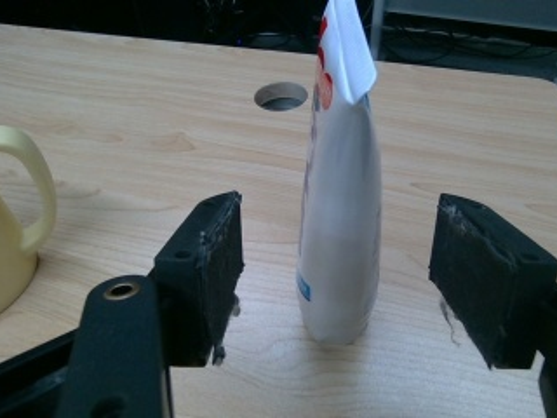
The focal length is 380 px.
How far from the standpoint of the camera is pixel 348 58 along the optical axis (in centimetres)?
7.9

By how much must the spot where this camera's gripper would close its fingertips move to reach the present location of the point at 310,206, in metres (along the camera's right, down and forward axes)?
(-0.007, -0.007, 0.009)

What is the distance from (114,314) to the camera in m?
0.063

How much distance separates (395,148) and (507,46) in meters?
1.770

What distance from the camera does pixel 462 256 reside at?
0.086 metres

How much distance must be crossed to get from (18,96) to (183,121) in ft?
0.607

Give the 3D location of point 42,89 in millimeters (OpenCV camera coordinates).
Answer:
(-236, -120, 398)

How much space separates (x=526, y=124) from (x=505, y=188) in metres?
0.085

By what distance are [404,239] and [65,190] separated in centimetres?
24.6

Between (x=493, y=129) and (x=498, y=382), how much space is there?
0.669 feet

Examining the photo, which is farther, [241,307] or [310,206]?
[241,307]

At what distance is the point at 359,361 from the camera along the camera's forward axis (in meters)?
0.186

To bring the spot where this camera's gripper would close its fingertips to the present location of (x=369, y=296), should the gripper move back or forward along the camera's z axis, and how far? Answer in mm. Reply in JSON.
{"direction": "forward", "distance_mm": 46}

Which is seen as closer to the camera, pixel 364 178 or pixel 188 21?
pixel 364 178

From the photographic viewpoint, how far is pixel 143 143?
1.058 ft

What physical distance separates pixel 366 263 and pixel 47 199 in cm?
17.6

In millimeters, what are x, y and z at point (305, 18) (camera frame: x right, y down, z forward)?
(106, -738, 1453)

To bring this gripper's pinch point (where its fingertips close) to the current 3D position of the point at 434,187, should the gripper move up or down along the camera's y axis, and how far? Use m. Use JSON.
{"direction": "up", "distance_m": 0.022}

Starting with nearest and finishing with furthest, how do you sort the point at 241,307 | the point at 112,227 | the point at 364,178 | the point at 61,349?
1. the point at 61,349
2. the point at 364,178
3. the point at 241,307
4. the point at 112,227

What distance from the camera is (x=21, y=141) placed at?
193 millimetres

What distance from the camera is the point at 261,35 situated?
186.0 centimetres

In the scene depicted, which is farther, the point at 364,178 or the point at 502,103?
the point at 502,103

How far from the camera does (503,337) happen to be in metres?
0.072

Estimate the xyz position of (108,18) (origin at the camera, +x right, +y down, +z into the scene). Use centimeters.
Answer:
(-54.9, -62.1, 126.8)

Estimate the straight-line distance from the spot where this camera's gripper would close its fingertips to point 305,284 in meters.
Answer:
0.050

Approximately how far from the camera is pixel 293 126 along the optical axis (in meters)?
0.321

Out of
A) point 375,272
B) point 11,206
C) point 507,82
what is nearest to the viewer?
point 375,272
